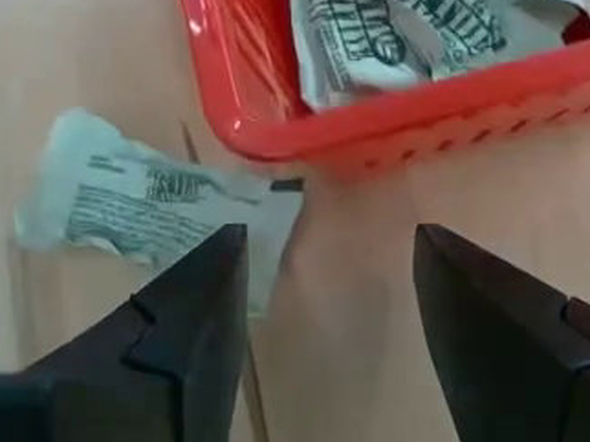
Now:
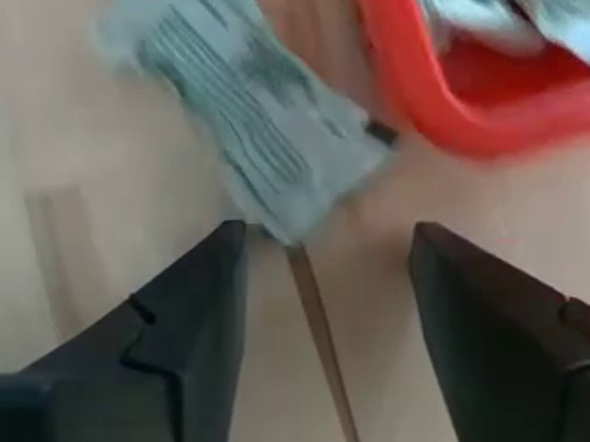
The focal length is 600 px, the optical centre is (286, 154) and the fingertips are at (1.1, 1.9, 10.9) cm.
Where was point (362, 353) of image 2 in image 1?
[293, 425]
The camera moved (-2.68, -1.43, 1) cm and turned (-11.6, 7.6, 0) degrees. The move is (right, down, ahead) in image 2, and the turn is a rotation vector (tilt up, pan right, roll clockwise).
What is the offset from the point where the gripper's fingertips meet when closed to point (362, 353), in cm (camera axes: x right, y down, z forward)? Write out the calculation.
Same point in image 1: (293, 425)
Lens distortion: small
Corrected for the turn = (293, 425) rotated by (11.6, -7.6, 0) degrees = (215, 290)
Shift in x = 215 - 362 = -147 px
Pixels from centre = 215 - 286 = -71 px
Depth = (focal length * move right - pixels from centre * move ahead) / shift = (600 * (-2.68) - (-71) * 1) / (-147) = (-1608 - (-71)) / (-147) = -1537 / (-147) = 10.5 cm
Right of the camera = (x - centre x) * depth / focal length = (362 - 286) * 10.5 / 600 = 1.3 cm
Down from the camera = (y - centre y) * depth / focal length = (353 - 154) * 10.5 / 600 = 3.5 cm
From the fingertips = (right, down, depth) - fingertips = (1.3, 3.5, 10.5) - (1.1, 1.9, 10.9) = (0.2, 1.6, -0.4) cm
Between the fingers? maybe
